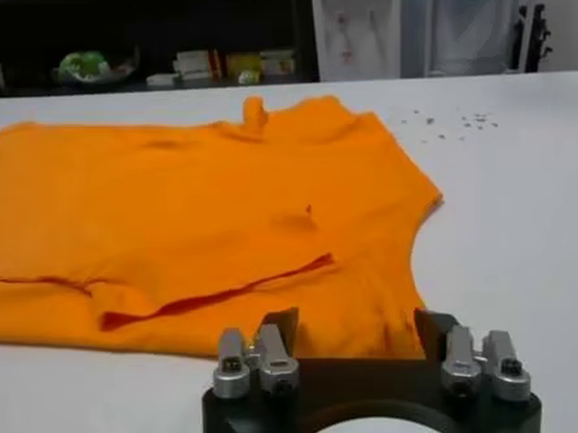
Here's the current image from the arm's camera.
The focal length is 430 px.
depth to the point at <140, 149>:
0.501 metres
depth to the point at <170, 44>:
1.988 metres
depth to the point at <429, 18>:
1.479 metres
depth to the point at <517, 190>:
0.332 metres
depth to the point at <563, 186>:
0.327 metres
depth to the point at <351, 186>:
0.370 metres
straight-line distance the point at <140, 149> to the point at <563, 186>:
0.429 metres
